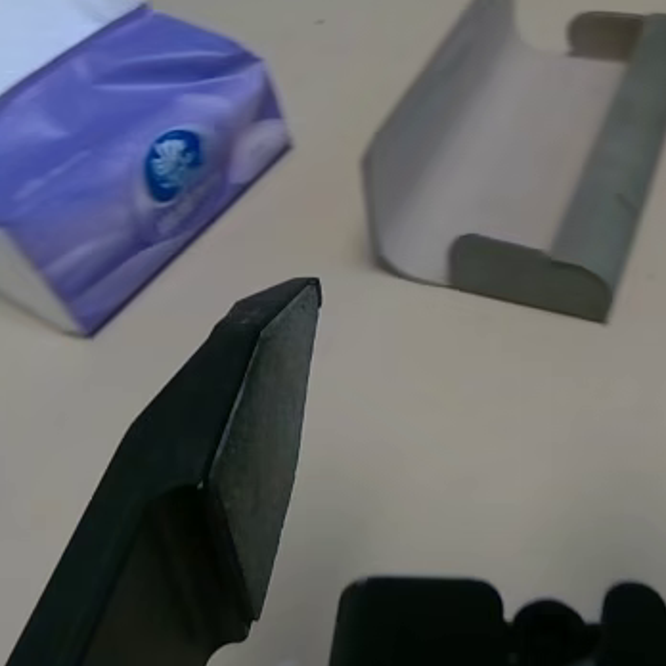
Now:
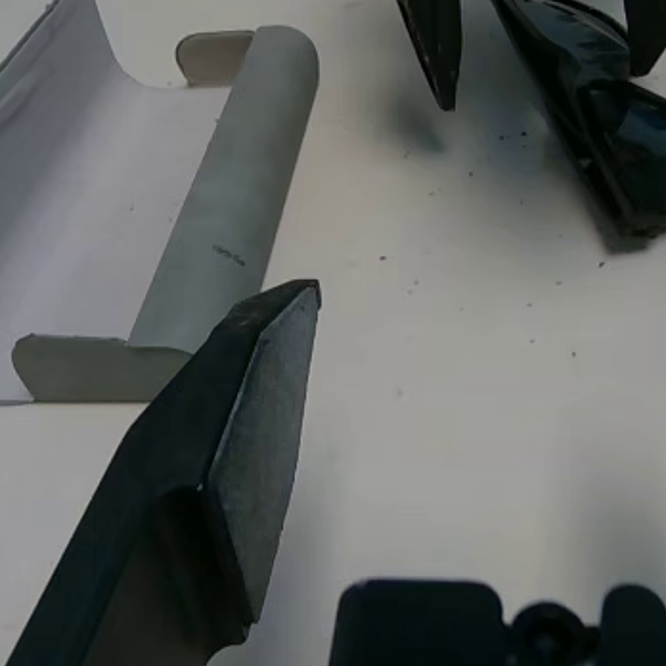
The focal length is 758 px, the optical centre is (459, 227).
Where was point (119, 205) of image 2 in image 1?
[517, 146]
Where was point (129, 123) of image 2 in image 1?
[520, 79]
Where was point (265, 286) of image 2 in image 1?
[640, 237]
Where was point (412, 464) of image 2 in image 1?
out of view
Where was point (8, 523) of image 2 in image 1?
[435, 373]
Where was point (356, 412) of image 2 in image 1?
out of view
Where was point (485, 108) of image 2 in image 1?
out of view
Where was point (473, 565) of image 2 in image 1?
out of view
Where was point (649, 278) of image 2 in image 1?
out of view
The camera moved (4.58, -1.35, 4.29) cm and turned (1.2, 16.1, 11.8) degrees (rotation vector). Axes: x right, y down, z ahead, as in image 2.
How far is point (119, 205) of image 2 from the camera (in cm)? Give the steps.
In image 1: (517, 146)
Lens distortion: small
Without the rotation = (517, 146) rotated by (-1.2, -16.1, -11.8) degrees = (287, 172)
Shift in x = 287 - 119 = 168 px
Pixels from centre = 287 - 459 = -172 px
Depth = (focal length * move right - pixels from centre * move ahead) / shift = (758 * 4.58 - (-172) * 4.29) / 168 = (3471.64 - (-737.88)) / 168 = 4209.52 / 168 = 25.1 cm
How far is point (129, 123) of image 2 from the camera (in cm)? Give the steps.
In image 1: (520, 79)
Lens distortion: small
Without the rotation = (520, 79) rotated by (-1.2, -16.1, -11.8) degrees = (276, 105)
Shift in x = 276 - 129 = 147 px
Pixels from centre = 276 - 459 = -183 px
Depth = (focal length * move right - pixels from centre * move ahead) / shift = (758 * 4.58 - (-183) * 4.29) / 147 = (3471.64 - (-785.07)) / 147 = 4256.71 / 147 = 29.0 cm
